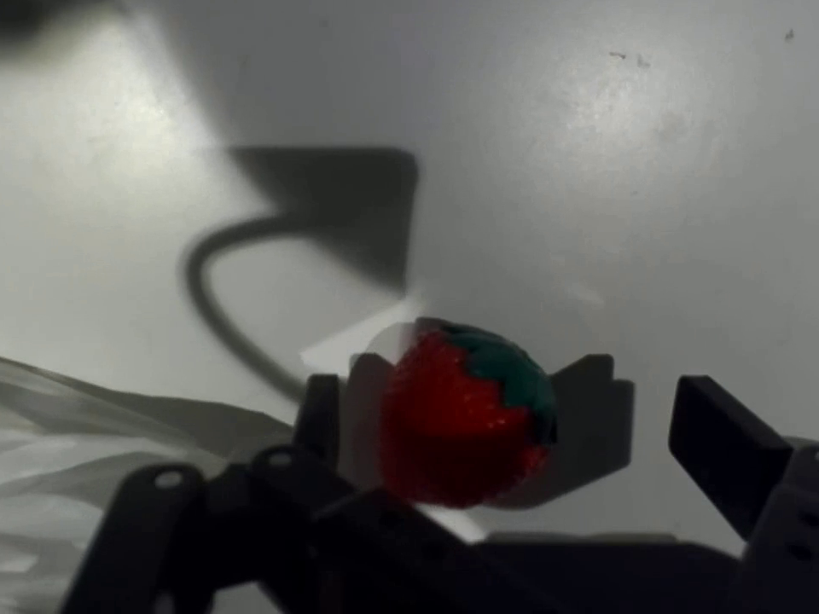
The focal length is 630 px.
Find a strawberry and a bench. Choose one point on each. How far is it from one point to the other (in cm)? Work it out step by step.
Strawberry: pixel (463, 419), depth ≈ 14.9 cm
Bench: pixel (745, 213), depth ≈ 17.8 cm
Offset across the image ≈ 9.9 cm
Depth offset = 17.8 − 14.9 = 2.9 cm
Total distance = √(offset across the image² + depth offset²) = √(9.9² + 2.9²) = 10.3 cm
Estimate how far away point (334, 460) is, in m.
0.138
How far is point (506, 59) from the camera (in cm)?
16.5
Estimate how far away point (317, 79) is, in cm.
16.5
